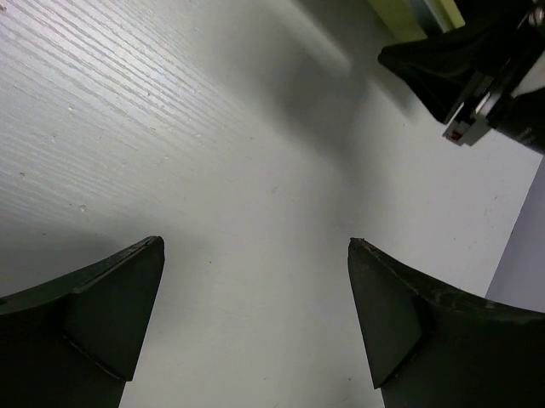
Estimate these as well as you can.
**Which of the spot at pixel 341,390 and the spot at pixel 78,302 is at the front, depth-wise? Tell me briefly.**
the spot at pixel 78,302

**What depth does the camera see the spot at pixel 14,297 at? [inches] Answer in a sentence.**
The camera is 3.2 in from the spot at pixel 14,297.

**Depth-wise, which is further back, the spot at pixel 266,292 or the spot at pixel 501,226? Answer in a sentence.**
The spot at pixel 501,226, it's more distant.

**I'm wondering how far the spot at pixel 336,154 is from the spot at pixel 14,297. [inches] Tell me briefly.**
Close to 10.8 in.

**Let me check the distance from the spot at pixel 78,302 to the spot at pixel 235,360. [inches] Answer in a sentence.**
The distance is about 9.6 in.

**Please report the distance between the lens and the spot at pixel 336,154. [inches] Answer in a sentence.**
It's roughly 12.3 in from the lens.

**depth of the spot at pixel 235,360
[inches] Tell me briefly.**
About 11.7 in from the camera.

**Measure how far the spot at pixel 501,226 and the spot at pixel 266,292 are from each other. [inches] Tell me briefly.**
roughly 22.7 in

